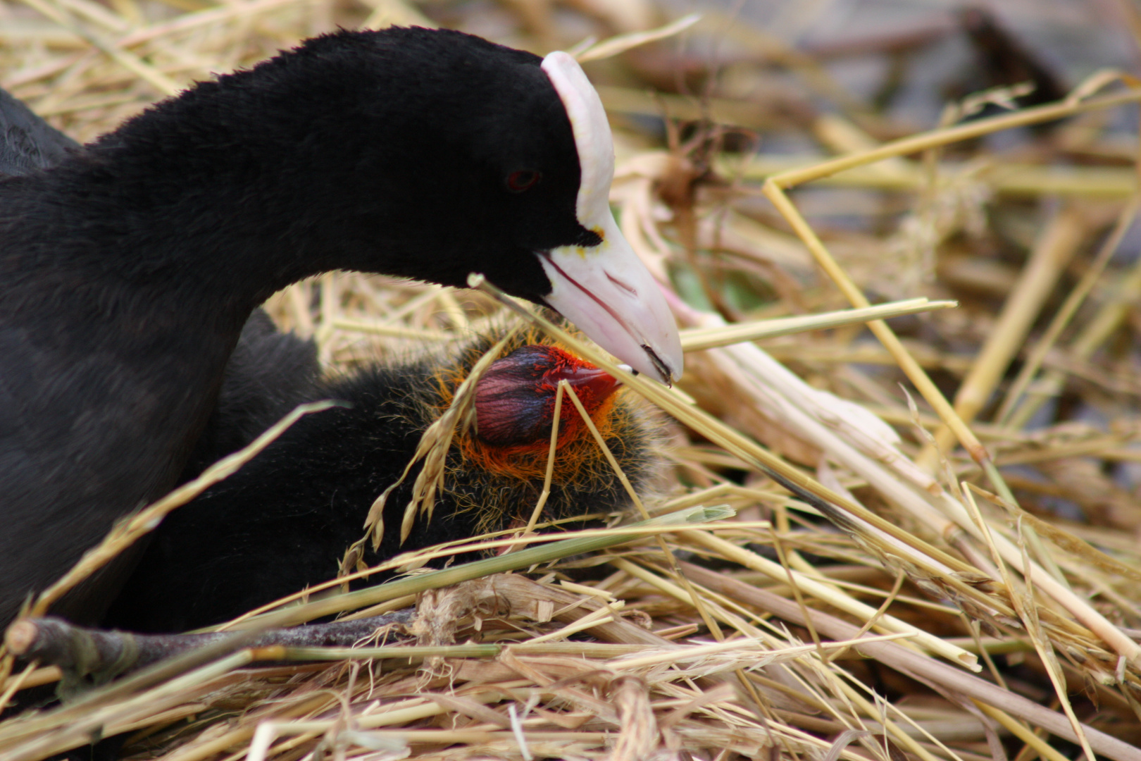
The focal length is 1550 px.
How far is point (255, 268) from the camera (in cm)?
19.8
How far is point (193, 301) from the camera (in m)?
0.195
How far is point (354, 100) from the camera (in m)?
0.193
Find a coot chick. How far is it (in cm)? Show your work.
Location: (369, 456)
Opposite edges: (108, 616), (638, 397)
Size in the image = √((638 − 108)² + (616 − 397)²) = 573 px
Physical size ≈ 8.0 cm
Depth = focal length × physical size / size in the image = 1550 × 8.0 / 573 = 21.6 cm
